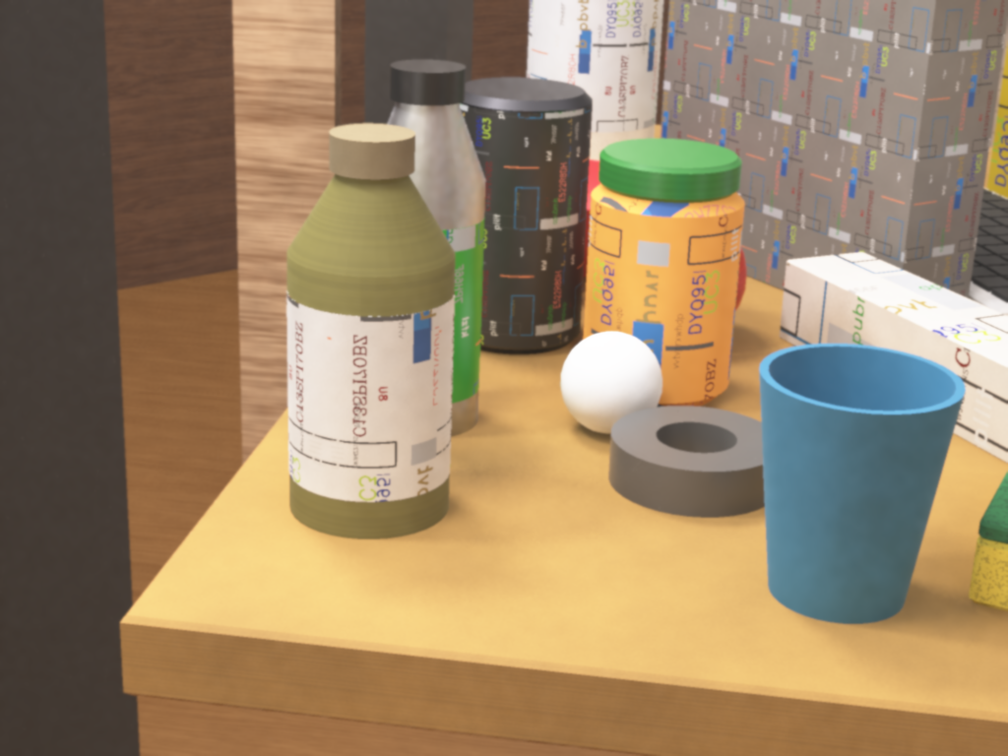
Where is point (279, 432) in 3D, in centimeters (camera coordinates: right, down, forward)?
(-9.4, 2.3, 68.8)

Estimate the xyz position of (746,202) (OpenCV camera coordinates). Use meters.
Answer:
(0.134, -0.097, 0.914)

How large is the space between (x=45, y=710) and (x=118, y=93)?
255.5 centimetres

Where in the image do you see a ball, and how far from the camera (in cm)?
(609,380), 67.4 cm

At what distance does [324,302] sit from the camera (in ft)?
1.867

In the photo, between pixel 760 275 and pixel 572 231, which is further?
pixel 760 275

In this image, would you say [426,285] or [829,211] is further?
[829,211]

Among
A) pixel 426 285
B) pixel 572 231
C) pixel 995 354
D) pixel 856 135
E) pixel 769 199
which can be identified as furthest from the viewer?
pixel 769 199

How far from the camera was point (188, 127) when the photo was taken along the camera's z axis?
383.9cm

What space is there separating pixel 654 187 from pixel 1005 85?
0.483 metres

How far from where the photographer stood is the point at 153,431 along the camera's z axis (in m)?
3.058

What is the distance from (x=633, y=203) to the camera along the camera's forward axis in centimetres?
69.6

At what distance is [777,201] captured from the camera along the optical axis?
89.3cm

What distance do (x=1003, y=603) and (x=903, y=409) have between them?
0.242ft

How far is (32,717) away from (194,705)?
0.859 m

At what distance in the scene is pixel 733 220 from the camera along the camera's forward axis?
0.703m

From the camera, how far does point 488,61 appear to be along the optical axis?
14.213 feet

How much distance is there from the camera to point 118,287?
3848 millimetres
